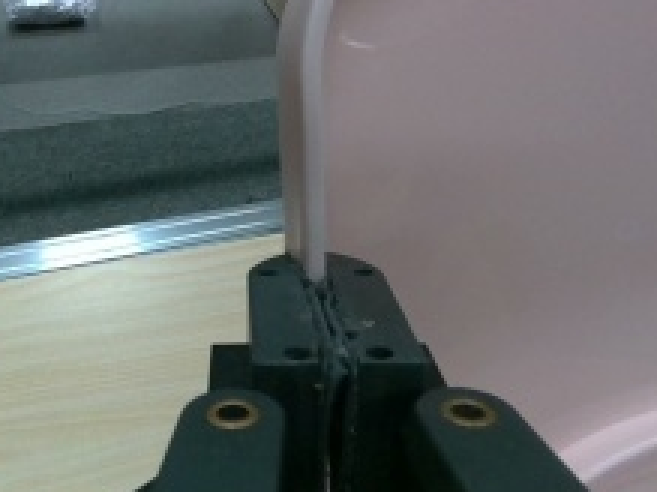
Now determine: point <37, 325> or point <160, 76>, which is farther from the camera?
point <160, 76>
closer one? point <382, 385> / point <205, 154>
point <382, 385>
I want to know how far point <346, 340> is from the camera.
about 85 mm
Estimate the distance that separates point <160, 76> and point <382, 385>.
about 1699 mm
What's the distance to point <82, 328> from the camera position?
about 347 mm
How far does the camera sit from point <217, 319>?
about 366 mm
